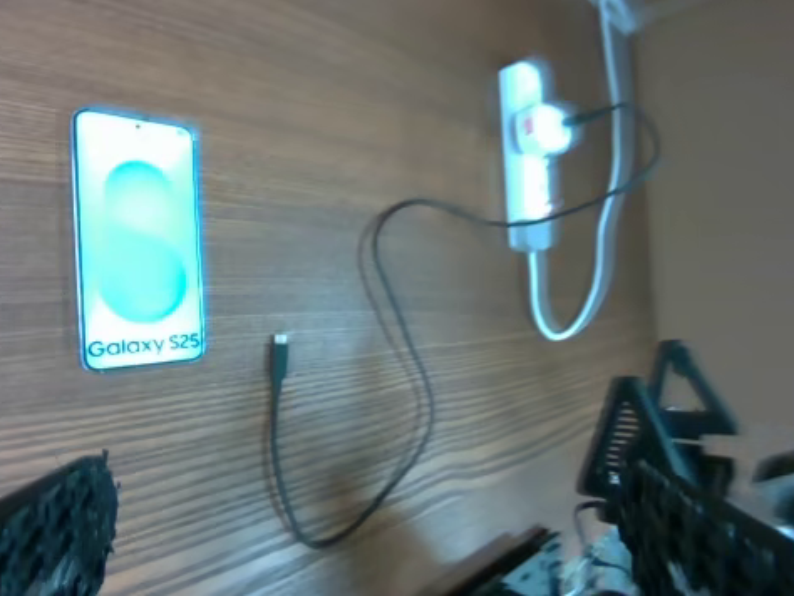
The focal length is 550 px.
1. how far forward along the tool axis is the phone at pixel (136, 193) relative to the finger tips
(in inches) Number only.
9.4
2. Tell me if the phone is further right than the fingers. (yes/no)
No.
